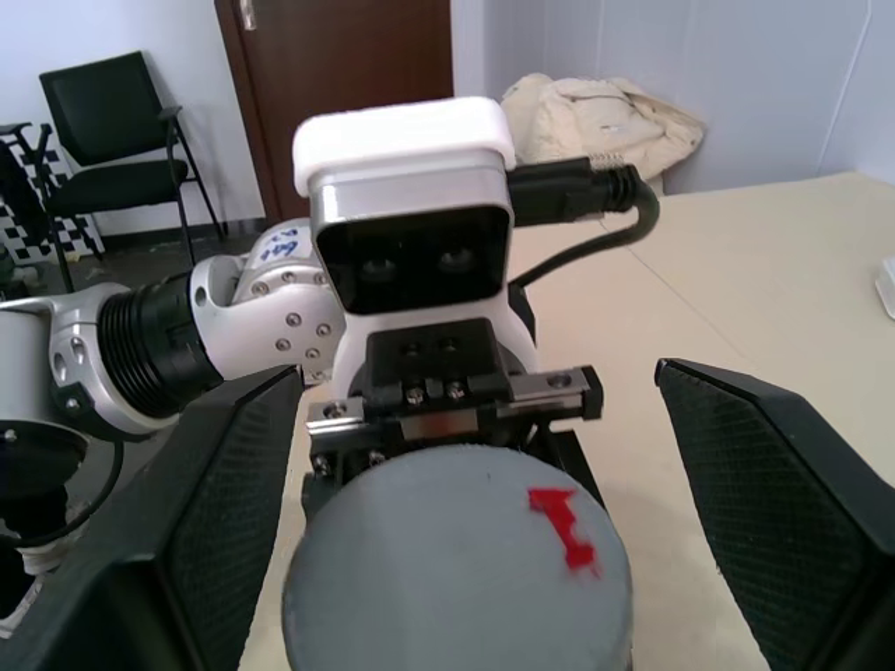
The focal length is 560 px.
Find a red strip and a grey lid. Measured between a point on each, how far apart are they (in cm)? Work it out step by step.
Red strip: pixel (551, 502), depth ≈ 8.4 cm
Grey lid: pixel (430, 569), depth ≈ 7.6 cm
Offset across the image ≈ 1.9 cm
Depth offset = 8.4 − 7.6 = 0.8 cm
Straight-line distance = √(offset across the image² + depth offset²) = √(1.9² + 0.8²) = 2.1 cm
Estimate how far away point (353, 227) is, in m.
0.108
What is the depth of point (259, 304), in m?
0.202
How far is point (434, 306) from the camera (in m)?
0.138
